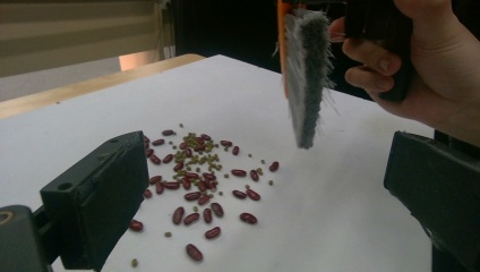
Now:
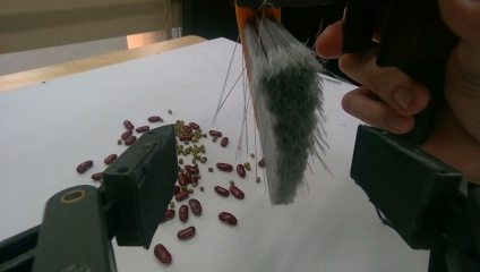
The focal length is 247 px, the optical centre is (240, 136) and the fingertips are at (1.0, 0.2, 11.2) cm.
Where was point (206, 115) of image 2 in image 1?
[216, 126]
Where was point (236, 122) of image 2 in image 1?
[245, 132]
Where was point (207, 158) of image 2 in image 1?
[222, 165]
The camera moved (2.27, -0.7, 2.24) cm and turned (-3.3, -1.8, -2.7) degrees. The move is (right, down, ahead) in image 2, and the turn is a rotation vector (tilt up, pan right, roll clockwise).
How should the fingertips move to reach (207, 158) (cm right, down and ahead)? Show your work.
Same point in image 1: (222, 165)
Lens distortion: small
Without the rotation = (222, 165) rotated by (3.3, 1.8, 2.7) degrees = (229, 150)
Shift in x = 229 − 207 = 22 px
Pixels from centre = 229 − 240 = -11 px
Depth = (focal length × move right − pixels from centre × move ahead) / shift = (247 × 2.27 − (-11) × 2.24) / 22 = (560.69 − (-24.64)) / 22 = 585.33 / 22 = 26.6 cm
Right of the camera = (x − centre x) × depth / focal length = (207 − 240) × 26.6 / 247 = -3.6 cm
Down from the camera = (y − centre y) × depth / focal length = (158 − 136) × 26.6 / 247 = 2.4 cm
Offset = (right, down, depth) − fingertips = (-3.6, 2.4, 26.6) − (1.0, 0.2, 11.2) = (-4.6, 2.2, 15.4) cm
Would closing now pinch that exact spot? no
